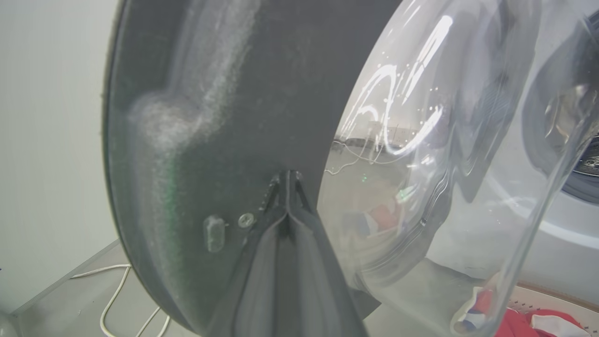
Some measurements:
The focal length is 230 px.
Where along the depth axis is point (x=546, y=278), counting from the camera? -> 16.1 in.
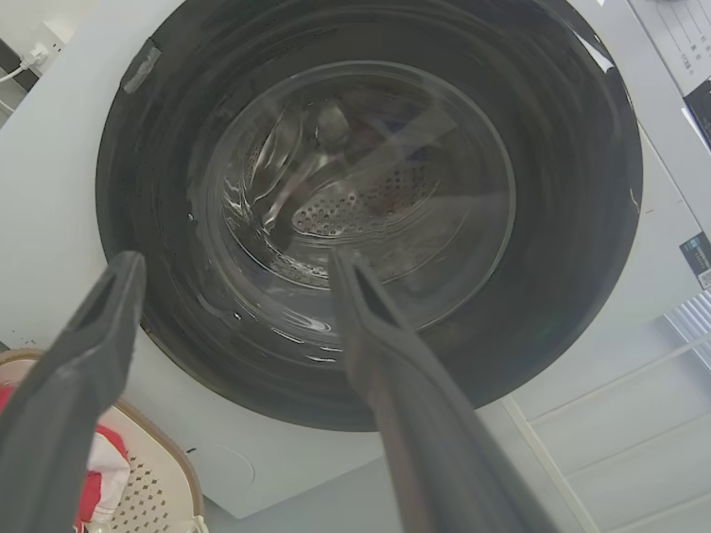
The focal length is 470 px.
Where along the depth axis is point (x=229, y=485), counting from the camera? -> 27.0 in.
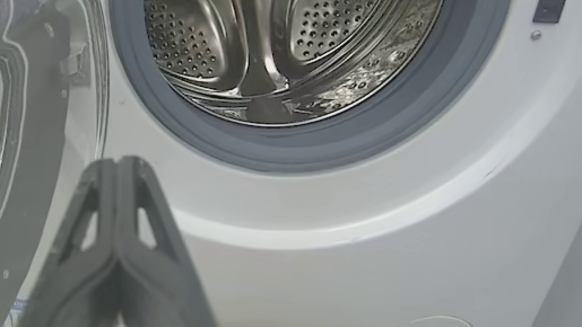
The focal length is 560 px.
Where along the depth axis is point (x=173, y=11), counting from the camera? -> 32.9 in.
